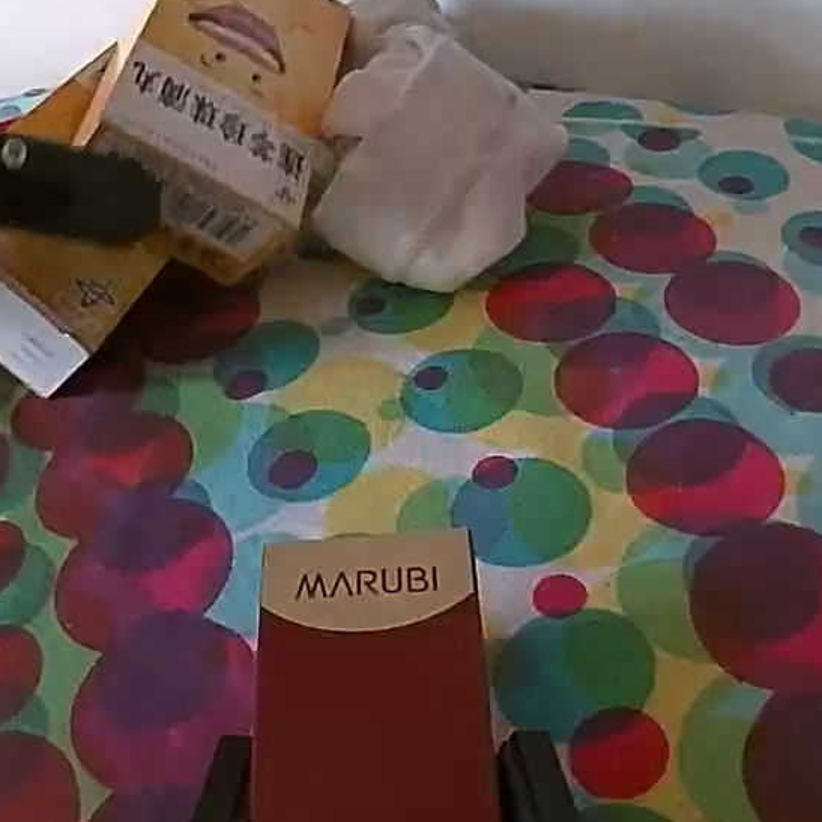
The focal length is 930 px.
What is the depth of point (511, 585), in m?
0.151
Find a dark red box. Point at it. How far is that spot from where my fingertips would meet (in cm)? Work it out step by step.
Where the fingertips would meet: at (386, 784), depth ≈ 12.9 cm
Dark red box: at (376, 788), depth ≈ 10.0 cm
Forward = object depth − fingertip depth = 10.0 − 12.9 = -2.9 cm
Right of the fingertips ≈ -0.1 cm
Down from the fingertips ≈ -0.8 cm
Distance = √(forward² + right² + down²) = √((-2.9)² + (-0.1)² + (-0.8)²) = 3.0 cm
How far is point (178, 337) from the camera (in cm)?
21.4
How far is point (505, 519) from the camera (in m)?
0.161
